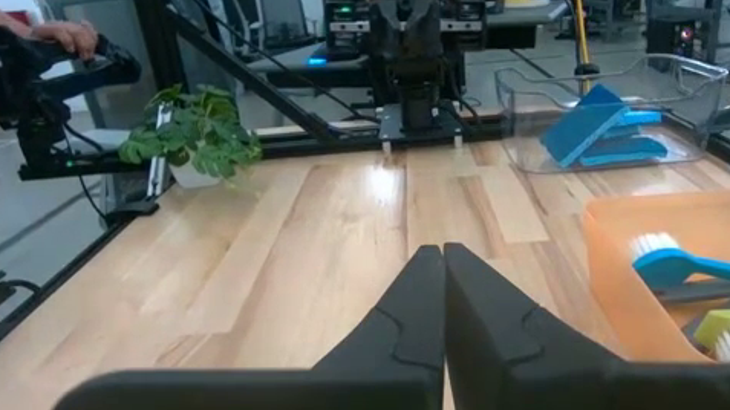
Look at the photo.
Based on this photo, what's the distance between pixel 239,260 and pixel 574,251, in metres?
0.32 metres.
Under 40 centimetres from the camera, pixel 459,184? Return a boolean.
False
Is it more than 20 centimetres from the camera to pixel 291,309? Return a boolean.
True
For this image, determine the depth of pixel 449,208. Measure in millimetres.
543 millimetres.
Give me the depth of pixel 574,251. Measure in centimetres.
43 centimetres.
